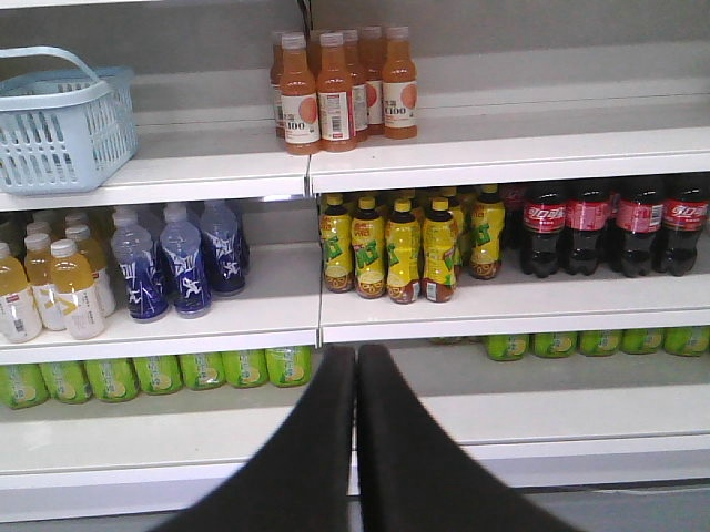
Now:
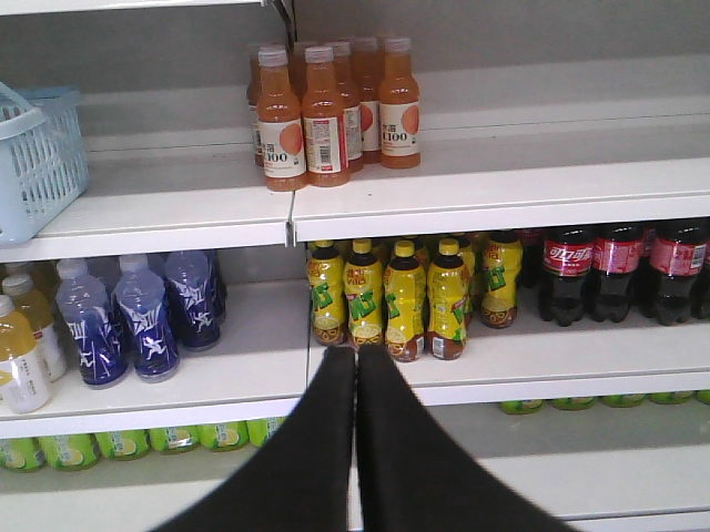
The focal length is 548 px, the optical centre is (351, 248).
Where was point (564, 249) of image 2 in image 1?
[540, 209]
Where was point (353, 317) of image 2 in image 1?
[359, 265]
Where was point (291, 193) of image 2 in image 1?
[307, 156]
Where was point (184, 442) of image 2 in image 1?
[212, 380]
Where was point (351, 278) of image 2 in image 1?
[357, 231]
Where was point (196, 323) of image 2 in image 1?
[226, 270]
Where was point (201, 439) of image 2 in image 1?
[227, 377]
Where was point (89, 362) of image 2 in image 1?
[137, 299]
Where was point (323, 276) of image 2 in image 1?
[334, 230]
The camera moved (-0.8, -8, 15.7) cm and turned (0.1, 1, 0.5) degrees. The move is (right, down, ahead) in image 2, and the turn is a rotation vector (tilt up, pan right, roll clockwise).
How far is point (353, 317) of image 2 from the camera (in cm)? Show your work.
Match in image 1: (359, 265)
Lens distortion: small
With the camera's turn undone = (359, 265) rotated by (-0.1, -1, -0.5) degrees = (350, 266)
Disparity in y = 266 − 317 = -51 px
Pixels from centre = 266 − 248 = 18 px
Depth = (focal length × move down − pixels from centre × move ahead) ÷ disparity = (548 × (-8) − 18 × 15.7) ÷ (-51) = (-4384 − 282.6) ÷ (-51) = -4666.6 ÷ (-51) = 91.5 cm
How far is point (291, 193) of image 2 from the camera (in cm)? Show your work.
Match in image 1: (307, 156)
Lens distortion: small
With the camera's turn undone = (307, 156) rotated by (-0.1, -1, -0.5) degrees = (297, 157)
Disparity in y = 157 − 193 = -36 px
Pixels from centre = 157 − 248 = -91 px
Depth = (focal length × move down − pixels from centre × move ahead) ÷ disparity = (548 × (-8) − (-91) × 15.7) ÷ (-36) = (-4384 − (-1428.7)) ÷ (-36) = -2955.3 ÷ (-36) = 82.1 cm
